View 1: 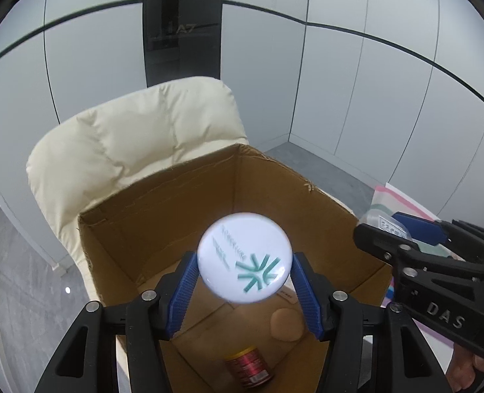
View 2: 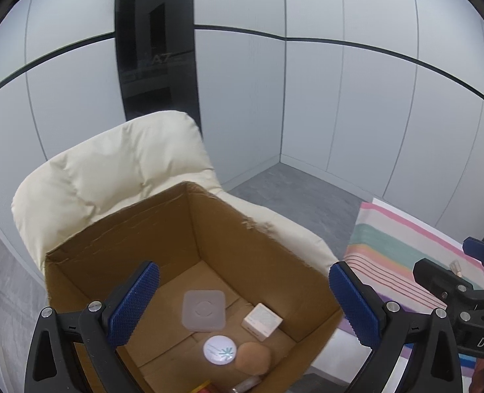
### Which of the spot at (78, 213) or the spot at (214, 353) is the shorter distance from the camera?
the spot at (214, 353)

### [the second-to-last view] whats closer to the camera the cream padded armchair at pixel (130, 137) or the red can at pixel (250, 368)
the red can

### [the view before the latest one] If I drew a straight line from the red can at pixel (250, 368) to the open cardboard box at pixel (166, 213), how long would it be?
approx. 27.4 centimeters

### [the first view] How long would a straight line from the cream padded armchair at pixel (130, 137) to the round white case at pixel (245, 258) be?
approx. 37.6 centimeters

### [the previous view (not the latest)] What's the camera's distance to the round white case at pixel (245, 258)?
approx. 11.0 centimeters

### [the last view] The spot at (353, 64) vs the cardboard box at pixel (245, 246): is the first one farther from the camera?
yes

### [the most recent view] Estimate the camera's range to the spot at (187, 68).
approx. 77.6 centimeters

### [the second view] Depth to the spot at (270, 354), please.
approx. 26.7 centimeters

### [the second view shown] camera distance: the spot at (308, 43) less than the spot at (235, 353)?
no

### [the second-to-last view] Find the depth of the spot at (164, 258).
approx. 36.4 centimeters

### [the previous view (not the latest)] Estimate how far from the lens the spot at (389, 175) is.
approx. 113.4 centimeters

